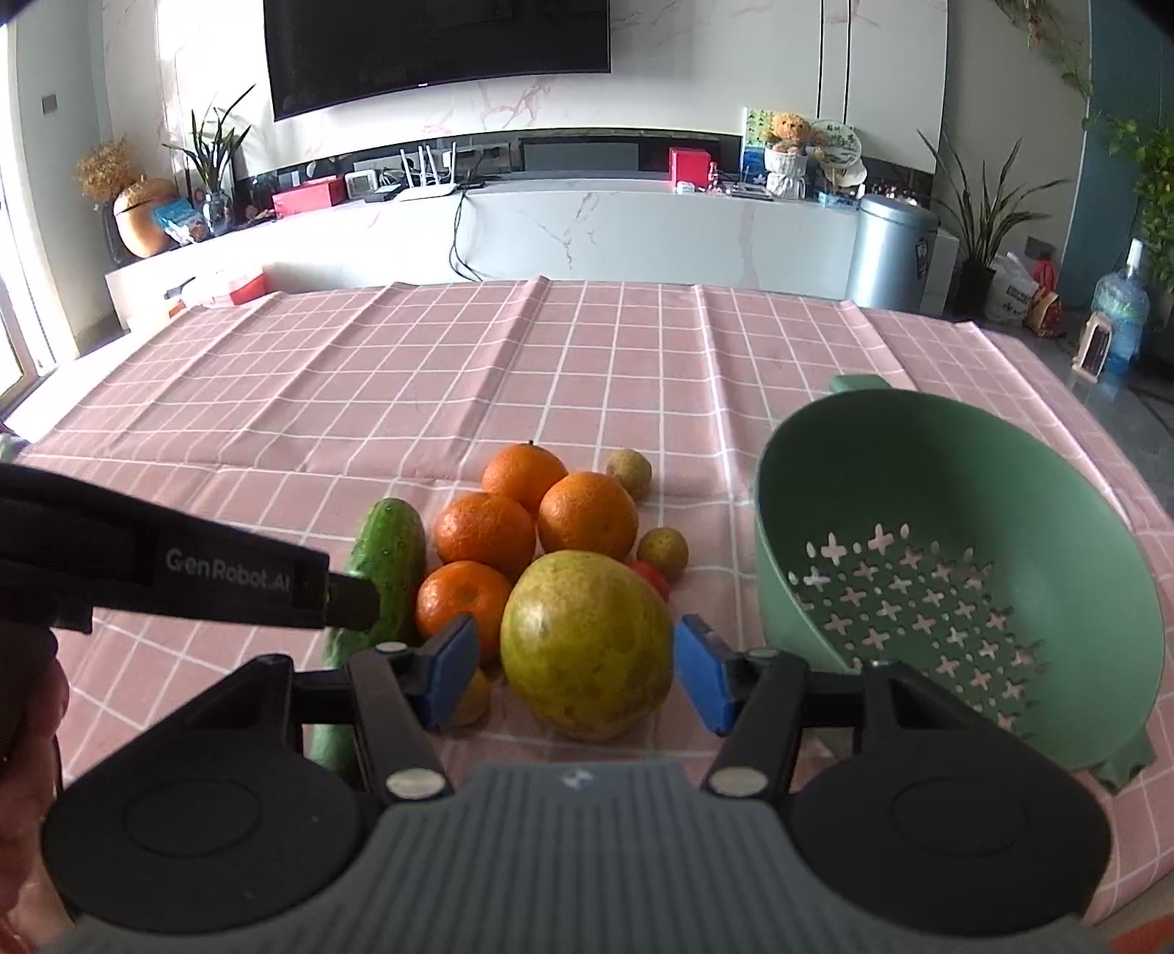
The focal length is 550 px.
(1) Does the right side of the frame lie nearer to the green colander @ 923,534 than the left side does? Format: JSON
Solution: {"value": "yes"}
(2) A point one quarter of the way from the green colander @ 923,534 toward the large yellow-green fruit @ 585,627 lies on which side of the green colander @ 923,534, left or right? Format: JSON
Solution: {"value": "left"}
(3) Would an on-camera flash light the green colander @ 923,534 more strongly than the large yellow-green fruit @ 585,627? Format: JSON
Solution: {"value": "no"}
